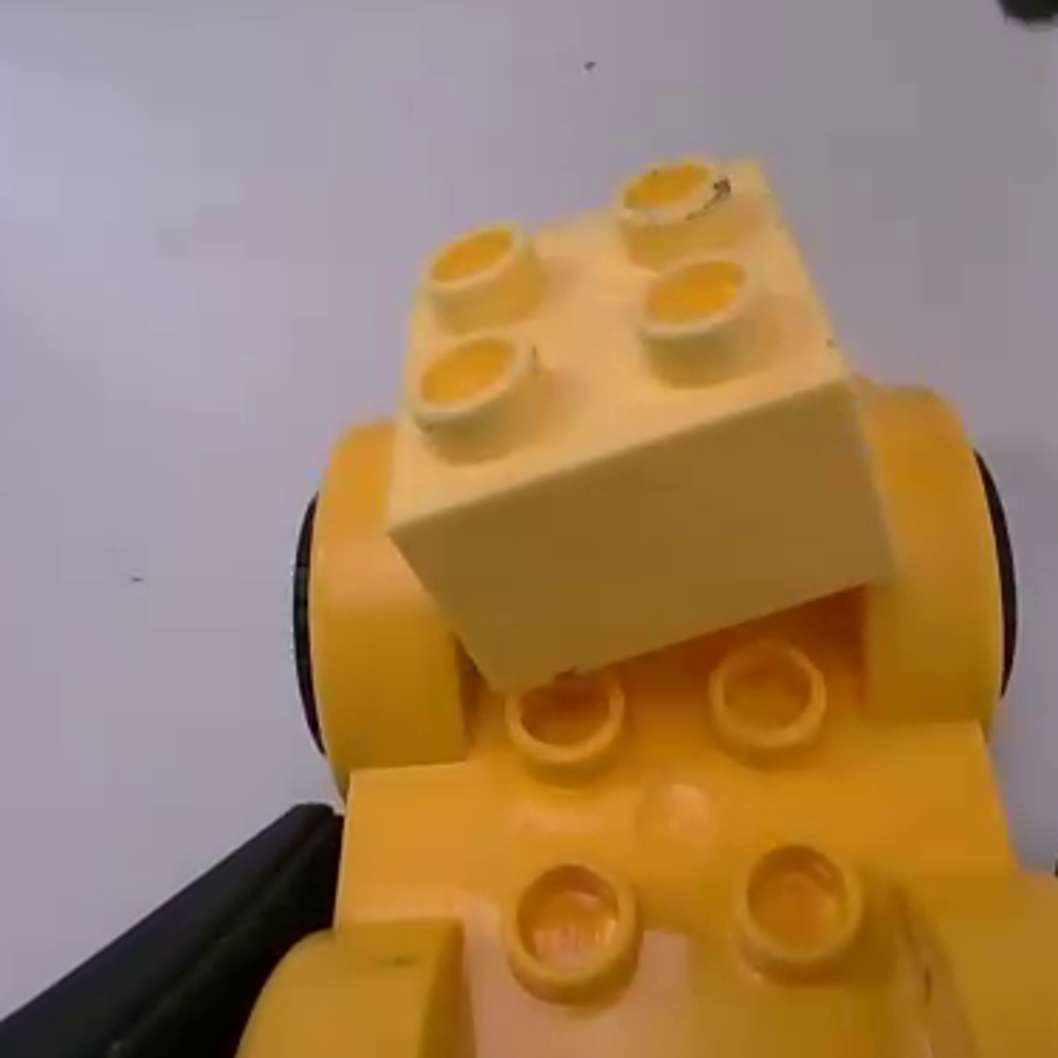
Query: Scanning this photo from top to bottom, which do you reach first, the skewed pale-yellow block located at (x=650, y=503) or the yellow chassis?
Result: the skewed pale-yellow block
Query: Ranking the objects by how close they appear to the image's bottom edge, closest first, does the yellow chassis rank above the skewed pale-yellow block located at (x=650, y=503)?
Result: yes
